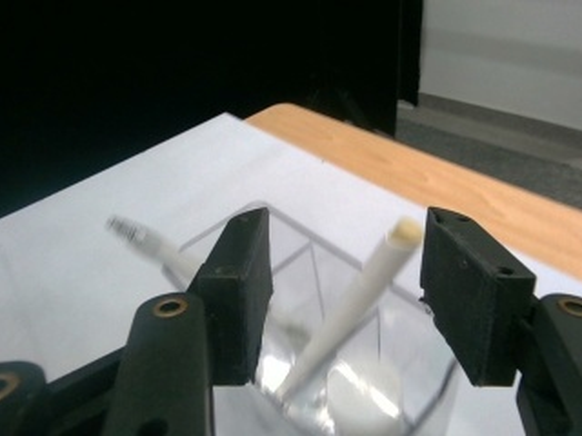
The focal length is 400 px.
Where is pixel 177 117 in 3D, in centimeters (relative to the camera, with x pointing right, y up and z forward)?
(-27.4, 24.5, 97.1)

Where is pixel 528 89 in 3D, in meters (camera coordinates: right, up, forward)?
(0.874, 0.472, 1.399)

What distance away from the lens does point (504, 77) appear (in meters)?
1.44

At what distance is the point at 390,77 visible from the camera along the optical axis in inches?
48.59

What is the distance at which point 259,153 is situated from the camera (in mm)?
452

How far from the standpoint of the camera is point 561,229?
31.6cm

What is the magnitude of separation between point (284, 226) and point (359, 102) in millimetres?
1120

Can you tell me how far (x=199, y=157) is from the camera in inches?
18.37

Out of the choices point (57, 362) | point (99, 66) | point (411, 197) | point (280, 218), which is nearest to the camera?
point (57, 362)

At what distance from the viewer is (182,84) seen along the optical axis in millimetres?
949

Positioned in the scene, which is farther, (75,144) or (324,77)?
(324,77)

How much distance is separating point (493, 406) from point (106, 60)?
86.7cm

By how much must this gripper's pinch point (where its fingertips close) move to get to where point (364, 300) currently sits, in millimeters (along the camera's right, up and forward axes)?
(14, -24, 44)

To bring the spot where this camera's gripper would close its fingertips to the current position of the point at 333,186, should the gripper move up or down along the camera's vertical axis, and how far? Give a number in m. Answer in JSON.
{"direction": "up", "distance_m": 0.039}

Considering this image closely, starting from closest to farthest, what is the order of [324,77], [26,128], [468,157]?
[26,128] → [324,77] → [468,157]

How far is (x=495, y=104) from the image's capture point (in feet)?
5.00

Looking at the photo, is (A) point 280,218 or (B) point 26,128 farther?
(B) point 26,128

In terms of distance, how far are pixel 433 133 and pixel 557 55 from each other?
490mm

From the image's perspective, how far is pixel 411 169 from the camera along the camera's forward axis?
0.42 meters

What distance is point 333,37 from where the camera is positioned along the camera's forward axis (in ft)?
4.17

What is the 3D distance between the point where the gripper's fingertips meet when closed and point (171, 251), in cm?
9.9

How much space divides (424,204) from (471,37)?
1.40m

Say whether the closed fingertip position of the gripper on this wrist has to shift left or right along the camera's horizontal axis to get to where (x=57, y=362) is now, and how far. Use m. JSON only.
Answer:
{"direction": "left", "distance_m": 0.176}

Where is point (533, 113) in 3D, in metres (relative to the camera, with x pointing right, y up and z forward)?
(0.911, 0.393, 1.426)

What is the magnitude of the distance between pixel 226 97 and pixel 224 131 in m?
0.60

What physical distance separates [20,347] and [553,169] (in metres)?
1.52
